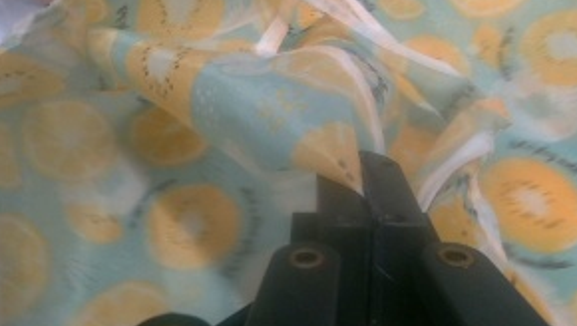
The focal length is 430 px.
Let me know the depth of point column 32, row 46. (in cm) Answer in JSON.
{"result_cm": 21.0}
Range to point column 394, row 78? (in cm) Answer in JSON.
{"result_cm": 17.0}
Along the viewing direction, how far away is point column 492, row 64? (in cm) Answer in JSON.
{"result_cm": 22.2}
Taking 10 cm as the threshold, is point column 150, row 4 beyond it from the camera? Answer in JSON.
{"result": true}
